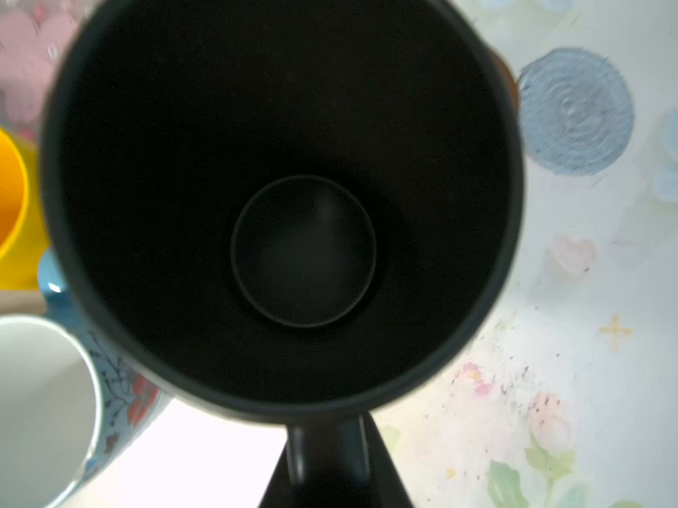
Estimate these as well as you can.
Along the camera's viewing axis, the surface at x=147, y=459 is 21.0 cm out.
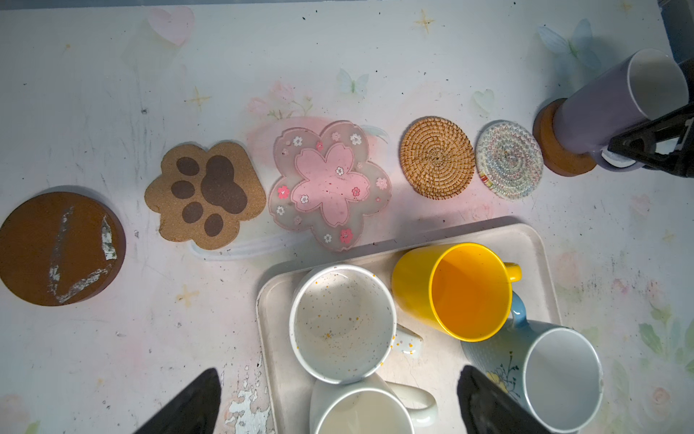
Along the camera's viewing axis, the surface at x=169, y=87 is 28.7 cm out.
